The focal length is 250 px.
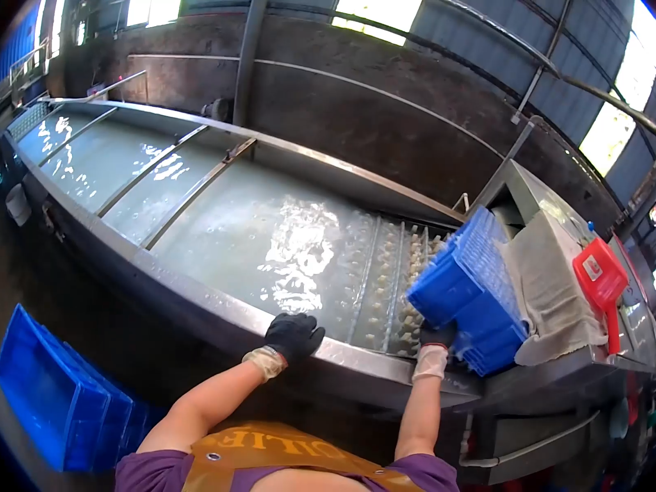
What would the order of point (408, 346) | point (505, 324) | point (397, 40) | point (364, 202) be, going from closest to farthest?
point (505, 324)
point (408, 346)
point (364, 202)
point (397, 40)

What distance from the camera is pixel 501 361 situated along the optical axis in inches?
19.93

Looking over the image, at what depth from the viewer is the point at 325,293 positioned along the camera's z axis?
73.3 centimetres

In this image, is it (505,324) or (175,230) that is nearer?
(505,324)

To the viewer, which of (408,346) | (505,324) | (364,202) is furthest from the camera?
(364,202)

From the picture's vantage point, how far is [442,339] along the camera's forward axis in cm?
49.3

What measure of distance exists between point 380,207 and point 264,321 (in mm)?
689

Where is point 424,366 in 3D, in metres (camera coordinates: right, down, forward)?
(0.202, 0.256, 0.462)

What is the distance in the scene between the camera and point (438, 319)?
575 millimetres

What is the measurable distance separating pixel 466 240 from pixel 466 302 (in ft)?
0.513

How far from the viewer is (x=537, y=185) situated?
70.1 centimetres

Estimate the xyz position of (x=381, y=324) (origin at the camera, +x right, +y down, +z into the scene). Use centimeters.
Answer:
(15.5, 23.1, 70.6)

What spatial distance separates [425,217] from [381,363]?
68.4 centimetres

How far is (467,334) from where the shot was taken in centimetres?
53.1

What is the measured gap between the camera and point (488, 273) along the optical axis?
0.510m

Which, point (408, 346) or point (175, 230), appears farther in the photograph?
point (175, 230)

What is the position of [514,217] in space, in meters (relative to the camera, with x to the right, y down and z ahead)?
(0.771, -0.119, 0.835)

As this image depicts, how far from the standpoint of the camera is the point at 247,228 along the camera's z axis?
0.826m

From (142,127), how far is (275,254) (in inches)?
44.43

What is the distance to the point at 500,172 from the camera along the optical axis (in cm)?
83.2

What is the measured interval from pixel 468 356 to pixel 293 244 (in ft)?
2.090

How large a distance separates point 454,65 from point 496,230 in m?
2.275

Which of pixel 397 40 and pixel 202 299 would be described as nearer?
pixel 202 299
